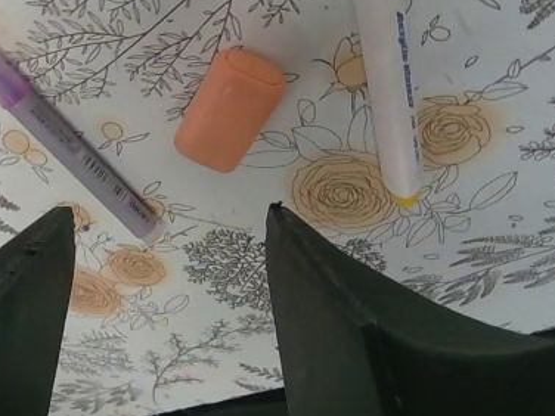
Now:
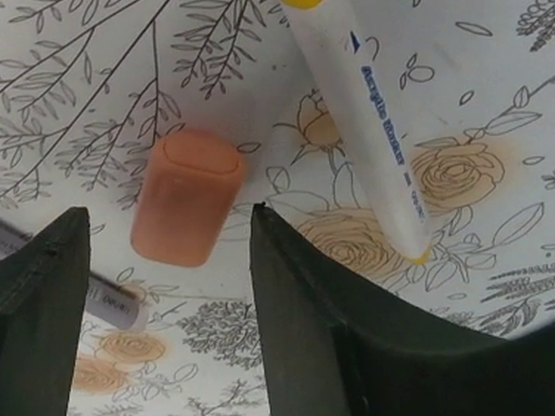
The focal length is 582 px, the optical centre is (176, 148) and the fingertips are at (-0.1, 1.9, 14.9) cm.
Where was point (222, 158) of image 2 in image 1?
[271, 72]
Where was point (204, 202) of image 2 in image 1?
[248, 110]
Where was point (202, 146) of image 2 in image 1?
[257, 61]
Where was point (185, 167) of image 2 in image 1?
[241, 72]
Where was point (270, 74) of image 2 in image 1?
[322, 13]
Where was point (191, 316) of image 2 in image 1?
[197, 241]
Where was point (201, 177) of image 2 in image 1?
[252, 83]
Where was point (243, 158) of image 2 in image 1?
[284, 82]
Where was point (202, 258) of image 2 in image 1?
[232, 166]
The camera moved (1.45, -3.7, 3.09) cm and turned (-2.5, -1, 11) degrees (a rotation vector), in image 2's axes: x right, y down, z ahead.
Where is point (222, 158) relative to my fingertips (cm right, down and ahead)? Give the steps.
Match in image 1: (271, 72)
Lens distortion: small
With the camera's turn undone = (271, 72) rotated by (2.5, 1, -11) degrees = (263, 28)
Disparity in y = 28 - 158 = -130 px
Pixels from centre = 28 - 148 = -120 px
Depth = (focal length · move down - pixels from centre · move ahead) / disparity = (582 · (-3.7) - (-120) · 3.09) / (-130) = (-2153.4 - (-370.8)) / (-130) = -1782.6 / (-130) = 13.7 cm
Right of the camera = (x - centre x) · depth / focal length = (222 - 176) · 13.7 / 582 = 1.1 cm
Down from the camera = (y - centre y) · depth / focal length = (158 - 148) · 13.7 / 582 = 0.2 cm
Offset = (right, down, depth) - fingertips = (1.1, 0.2, 13.7) - (-0.1, 1.9, 14.9) = (1.2, -1.7, -1.2) cm
Between the fingers? no
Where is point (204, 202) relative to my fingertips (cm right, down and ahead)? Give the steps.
Match in image 1: (248, 110)
Lens distortion: small
With the camera's turn undone = (248, 110) rotated by (2.5, 1, -11) degrees = (248, 70)
Disparity in y = 70 - 202 = -132 px
Pixels from centre = 70 - 148 = -78 px
Depth = (focal length · move down - pixels from centre · move ahead) / disparity = (582 · (-3.7) - (-78) · 3.09) / (-132) = (-2153.4 - (-241.02)) / (-132) = -1912.38 / (-132) = 14.5 cm
Right of the camera = (x - centre x) · depth / focal length = (204 - 176) · 14.5 / 582 = 0.7 cm
Down from the camera = (y - centre y) · depth / focal length = (202 - 148) · 14.5 / 582 = 1.3 cm
Offset = (right, down, depth) - fingertips = (0.7, 1.3, 14.5) - (-0.1, 1.9, 14.9) = (0.8, -0.6, -0.4) cm
Between the fingers? yes
